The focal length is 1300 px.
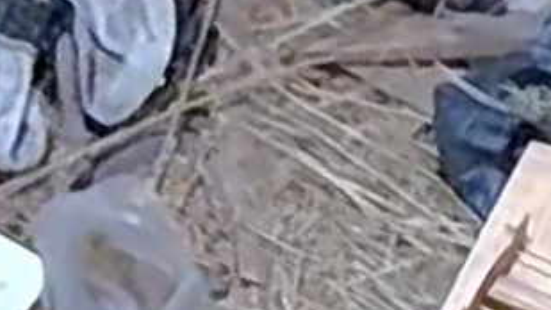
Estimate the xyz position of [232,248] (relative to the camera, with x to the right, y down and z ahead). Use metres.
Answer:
(-0.034, 0.076, 1.054)

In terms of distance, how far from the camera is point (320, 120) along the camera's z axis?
1.150 m

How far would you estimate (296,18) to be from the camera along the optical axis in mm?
1225

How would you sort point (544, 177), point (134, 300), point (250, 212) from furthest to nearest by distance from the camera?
point (250, 212), point (134, 300), point (544, 177)

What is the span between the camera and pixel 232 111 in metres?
1.137

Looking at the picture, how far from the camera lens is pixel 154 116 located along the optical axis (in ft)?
3.636

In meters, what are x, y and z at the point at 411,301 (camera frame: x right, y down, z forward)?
(0.106, 0.116, 1.016)

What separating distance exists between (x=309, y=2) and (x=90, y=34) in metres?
0.230

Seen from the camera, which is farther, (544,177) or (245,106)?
(245,106)

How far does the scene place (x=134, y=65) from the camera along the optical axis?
112.2cm

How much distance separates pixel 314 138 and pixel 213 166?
9.3cm

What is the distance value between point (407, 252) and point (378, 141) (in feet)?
0.408

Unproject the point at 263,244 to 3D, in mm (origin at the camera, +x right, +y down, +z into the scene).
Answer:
(-10, 73, 1055)

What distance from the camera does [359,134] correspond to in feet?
3.735

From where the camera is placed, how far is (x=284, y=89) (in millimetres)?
1171

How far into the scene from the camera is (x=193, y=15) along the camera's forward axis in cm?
115.9

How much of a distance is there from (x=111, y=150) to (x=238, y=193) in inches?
4.37

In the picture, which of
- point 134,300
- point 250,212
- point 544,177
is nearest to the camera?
point 544,177

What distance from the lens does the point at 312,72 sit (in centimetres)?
118.9

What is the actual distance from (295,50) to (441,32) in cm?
13.4

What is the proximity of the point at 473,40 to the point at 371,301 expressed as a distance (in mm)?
285

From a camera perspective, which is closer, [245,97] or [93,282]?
[93,282]
